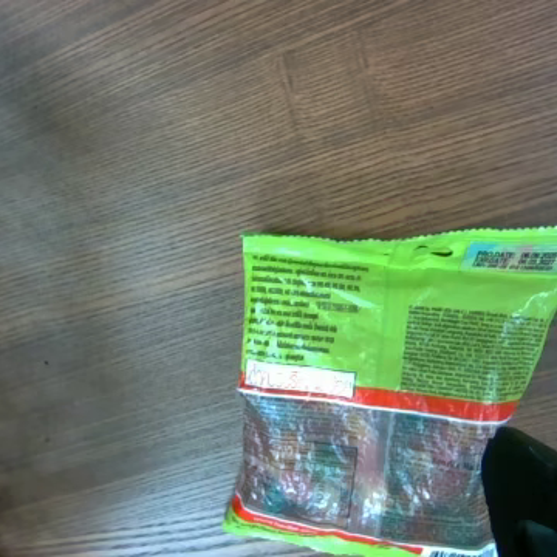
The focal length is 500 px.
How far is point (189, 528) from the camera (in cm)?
27.8
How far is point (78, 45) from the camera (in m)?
0.253
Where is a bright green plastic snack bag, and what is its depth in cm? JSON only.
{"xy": [398, 325], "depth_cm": 21.9}
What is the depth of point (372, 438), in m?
0.227
